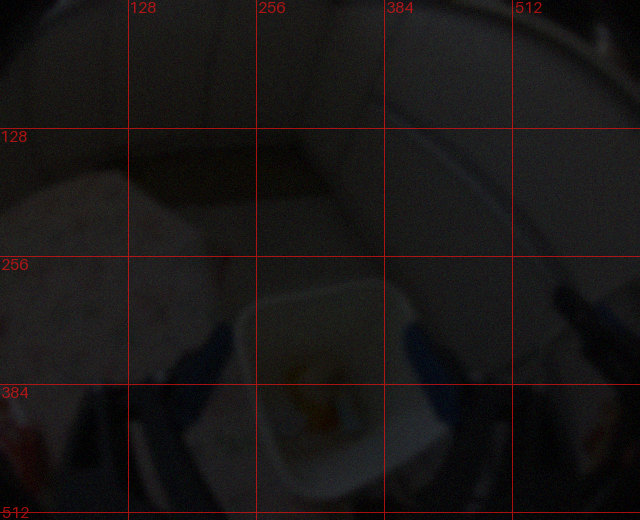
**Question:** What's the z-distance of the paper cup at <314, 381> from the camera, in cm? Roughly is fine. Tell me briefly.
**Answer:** The depth of the paper cup at <314, 381> is 42 centimeters.

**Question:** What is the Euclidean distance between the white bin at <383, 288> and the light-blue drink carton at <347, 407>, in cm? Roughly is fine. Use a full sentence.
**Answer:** A straight line from the white bin at <383, 288> to the light-blue drink carton at <347, 407> would be 24 centimeters long.

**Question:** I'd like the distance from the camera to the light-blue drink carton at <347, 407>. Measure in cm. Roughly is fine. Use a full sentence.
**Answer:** The camera sees the light-blue drink carton at <347, 407> at a depth of 38 centimeters.

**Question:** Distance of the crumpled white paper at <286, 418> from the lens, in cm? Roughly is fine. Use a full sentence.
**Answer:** As far as I can tell, the crumpled white paper at <286, 418> is 35 centimeters from the camera.

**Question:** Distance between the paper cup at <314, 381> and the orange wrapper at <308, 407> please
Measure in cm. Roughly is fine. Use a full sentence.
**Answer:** The vector from the paper cup at <314, 381> to the orange wrapper at <308, 407> has a length of 6 centimeters.

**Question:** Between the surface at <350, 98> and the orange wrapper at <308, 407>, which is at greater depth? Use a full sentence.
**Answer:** Of the surface at <350, 98> and the orange wrapper at <308, 407>, the one sitting further away is the surface at <350, 98>.

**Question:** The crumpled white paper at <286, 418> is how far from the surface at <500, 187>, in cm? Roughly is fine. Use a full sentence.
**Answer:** A straight line from the surface at <500, 187> to the crumpled white paper at <286, 418> would be 55 centimeters long.

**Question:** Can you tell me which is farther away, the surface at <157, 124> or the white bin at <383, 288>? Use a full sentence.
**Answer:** Ranking the surface at <157, 124> and the white bin at <383, 288> by depth, the farther comes out as the surface at <157, 124>.

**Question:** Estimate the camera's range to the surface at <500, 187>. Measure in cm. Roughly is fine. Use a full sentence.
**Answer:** Relative to the camera, the surface at <500, 187> sits at a depth of 34 centimeters.

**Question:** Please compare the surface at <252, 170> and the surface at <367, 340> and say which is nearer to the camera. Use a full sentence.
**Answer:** Between the surface at <252, 170> and the surface at <367, 340>, the one more in the foreground is the surface at <367, 340>.

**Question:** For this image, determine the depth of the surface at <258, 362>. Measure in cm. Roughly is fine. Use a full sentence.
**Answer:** As far as I can tell, the surface at <258, 362> is 37 centimeters from the camera.

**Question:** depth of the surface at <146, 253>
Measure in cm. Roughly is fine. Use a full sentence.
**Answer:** Looking through the camera, the surface at <146, 253> is about 26 centimeters away.

